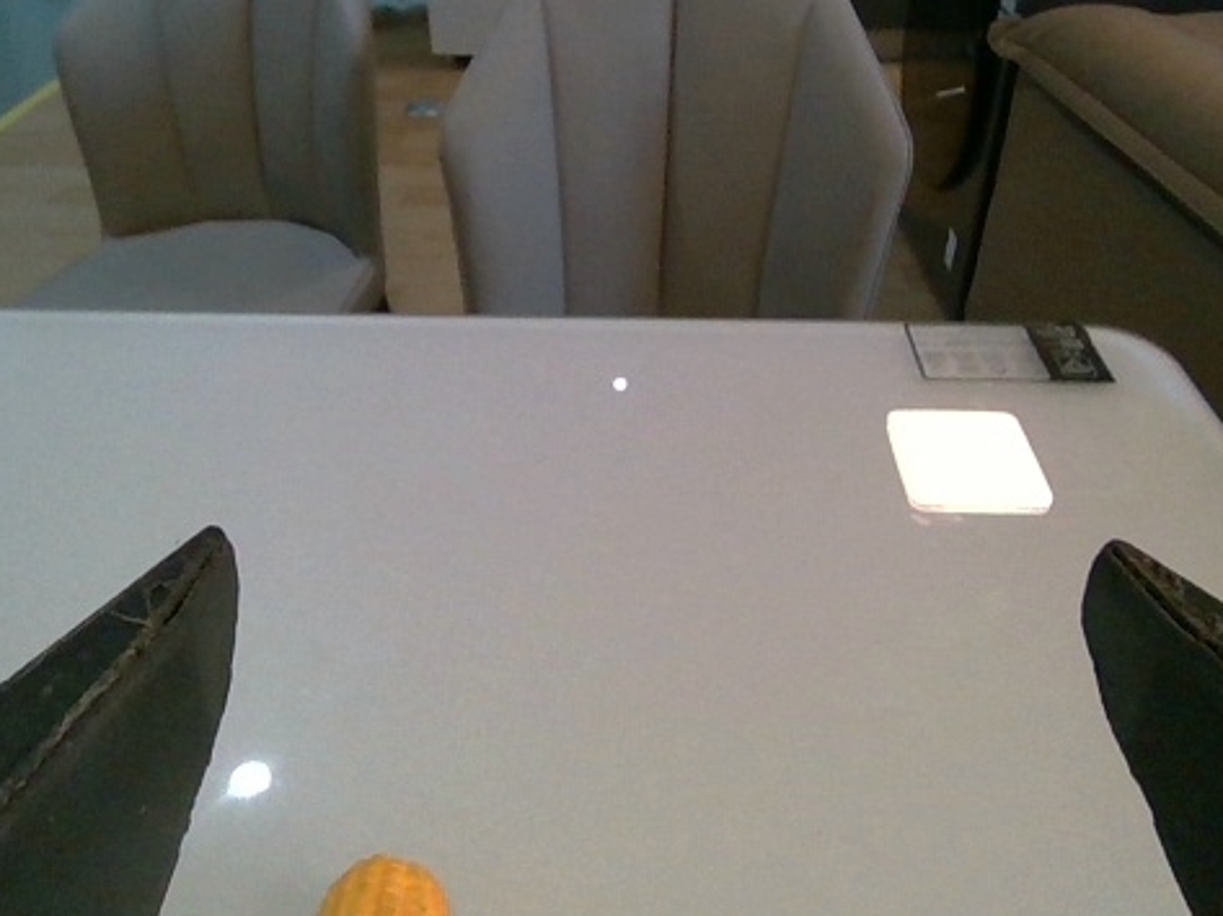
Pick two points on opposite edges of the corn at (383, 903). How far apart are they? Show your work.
Actual size ≈ 4.5 cm
Edge pixels: (324, 903), (446, 903)
Apparent size = 446 − 324 = 122 px
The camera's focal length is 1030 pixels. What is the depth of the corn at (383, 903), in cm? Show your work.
Depth = focal length × actual size ÷ apparent size = 1030 × 4.5 ÷ 122 = 38.0 cm
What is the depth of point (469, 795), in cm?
47.6
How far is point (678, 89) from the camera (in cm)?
102.0
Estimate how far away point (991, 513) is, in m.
0.643
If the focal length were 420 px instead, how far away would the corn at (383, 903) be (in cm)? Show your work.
Depth = focal length × actual size ÷ apparent size = 420 × 4.5 ÷ 122 = 15.5 cm
